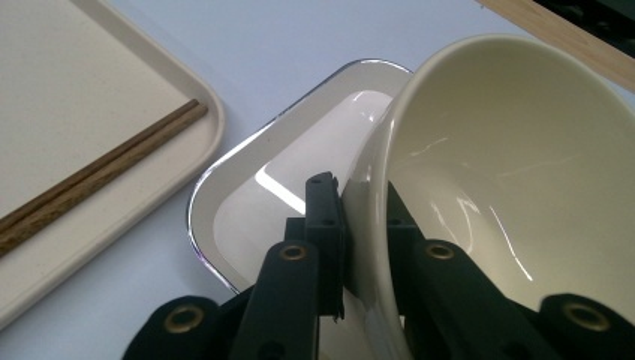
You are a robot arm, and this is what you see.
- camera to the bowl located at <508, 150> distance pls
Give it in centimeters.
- Approximately 16.1cm.
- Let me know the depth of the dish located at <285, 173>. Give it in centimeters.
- Approximately 16.3cm.
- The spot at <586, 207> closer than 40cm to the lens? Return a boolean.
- True
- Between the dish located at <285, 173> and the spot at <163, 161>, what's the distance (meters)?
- Approximately 0.058m.
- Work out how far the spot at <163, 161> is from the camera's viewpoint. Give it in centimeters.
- Approximately 15.3cm.
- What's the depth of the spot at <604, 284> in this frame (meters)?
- Approximately 0.133m.
